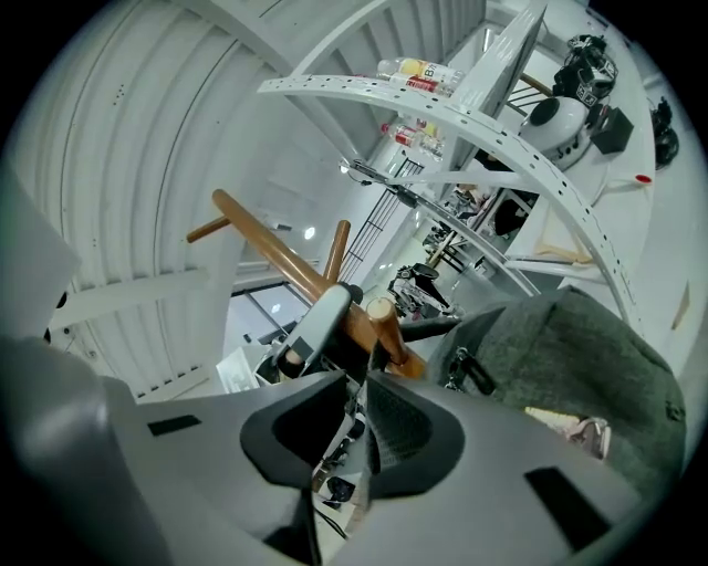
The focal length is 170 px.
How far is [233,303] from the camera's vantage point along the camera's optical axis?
152.72 inches

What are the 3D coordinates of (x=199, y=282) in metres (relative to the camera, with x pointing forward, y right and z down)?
(1.272, -1.495, -0.041)

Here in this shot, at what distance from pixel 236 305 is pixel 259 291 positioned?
44.83 inches

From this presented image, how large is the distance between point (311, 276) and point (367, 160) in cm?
85.8

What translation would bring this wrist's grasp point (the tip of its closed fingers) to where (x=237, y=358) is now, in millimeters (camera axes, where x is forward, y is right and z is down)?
(45, -120, 25)

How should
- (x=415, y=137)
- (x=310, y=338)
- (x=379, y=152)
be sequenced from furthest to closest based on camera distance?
(x=379, y=152), (x=415, y=137), (x=310, y=338)

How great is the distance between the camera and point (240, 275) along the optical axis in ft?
14.325

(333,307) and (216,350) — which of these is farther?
(216,350)

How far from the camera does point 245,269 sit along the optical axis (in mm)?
4364

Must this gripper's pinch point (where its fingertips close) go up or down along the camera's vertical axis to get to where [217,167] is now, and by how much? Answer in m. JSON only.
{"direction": "up", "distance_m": 0.942}

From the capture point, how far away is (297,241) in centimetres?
500.1

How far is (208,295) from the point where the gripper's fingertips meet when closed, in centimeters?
195.7

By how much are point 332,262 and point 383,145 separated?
0.901 metres

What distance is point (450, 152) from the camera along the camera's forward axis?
0.939ft

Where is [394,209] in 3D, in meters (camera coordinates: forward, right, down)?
(4.843, 1.236, -2.401)

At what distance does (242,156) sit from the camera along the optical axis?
951 mm

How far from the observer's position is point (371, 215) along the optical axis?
503.1 centimetres

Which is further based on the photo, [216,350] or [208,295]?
[216,350]

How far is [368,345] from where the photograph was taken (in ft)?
0.532

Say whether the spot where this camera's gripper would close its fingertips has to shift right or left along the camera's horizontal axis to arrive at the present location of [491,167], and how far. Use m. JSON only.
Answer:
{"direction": "right", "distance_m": 1.297}

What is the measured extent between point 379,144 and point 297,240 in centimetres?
473.6

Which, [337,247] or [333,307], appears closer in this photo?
[333,307]

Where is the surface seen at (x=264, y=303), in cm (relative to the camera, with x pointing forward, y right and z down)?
(470.9, -272.2, 51.1)

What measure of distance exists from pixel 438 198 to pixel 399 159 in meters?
5.851

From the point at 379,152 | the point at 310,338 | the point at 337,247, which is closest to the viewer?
the point at 310,338

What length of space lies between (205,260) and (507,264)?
214.4 cm

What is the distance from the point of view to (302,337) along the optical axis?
6.00 inches
